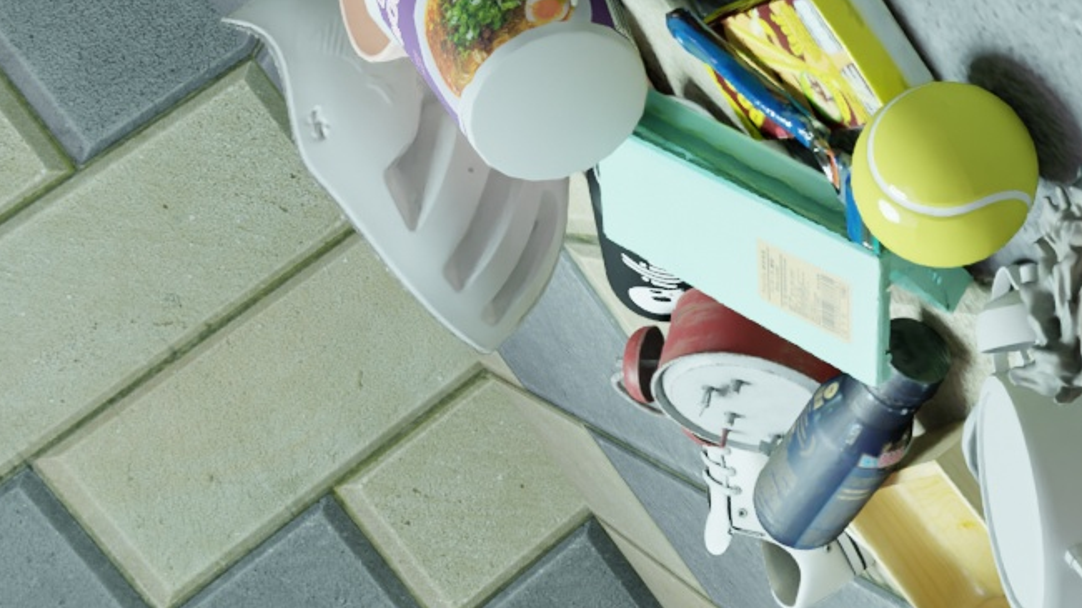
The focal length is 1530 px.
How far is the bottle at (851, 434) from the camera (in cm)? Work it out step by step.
Opposite edges: (933, 327), (772, 542)
True size ≈ 13.7 cm
Apparent size = √((933 − 772)² + (542 − 327)²) = 269 px
Depth = focal length × true size ÷ apparent size = 1530 × 13.7 ÷ 269 = 77.9 cm
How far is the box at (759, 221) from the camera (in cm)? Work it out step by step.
Opposite edges: (637, 124), (957, 306)
True size ≈ 16.6 cm
Apparent size = √((957 − 637)² + (306 − 124)²) = 368 px
Depth = focal length × true size ÷ apparent size = 1530 × 16.6 ÷ 368 = 69.0 cm
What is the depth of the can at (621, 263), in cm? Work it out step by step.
Opposite edges: (648, 96), (668, 321)
True size ≈ 12.5 cm
Apparent size = √((668 − 648)² + (321 − 96)²) = 226 px
Depth = focal length × true size ÷ apparent size = 1530 × 12.5 ÷ 226 = 84.6 cm
